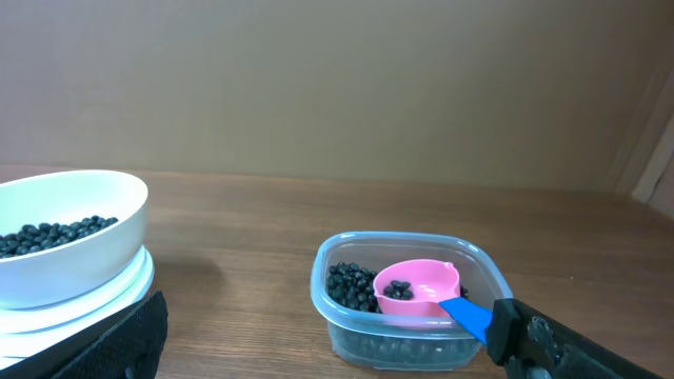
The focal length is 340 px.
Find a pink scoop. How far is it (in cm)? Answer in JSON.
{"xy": [432, 275], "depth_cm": 32.0}
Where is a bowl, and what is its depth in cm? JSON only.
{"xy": [50, 275], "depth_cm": 25.6}
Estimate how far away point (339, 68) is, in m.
0.557
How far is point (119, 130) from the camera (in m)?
0.613
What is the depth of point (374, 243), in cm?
33.9
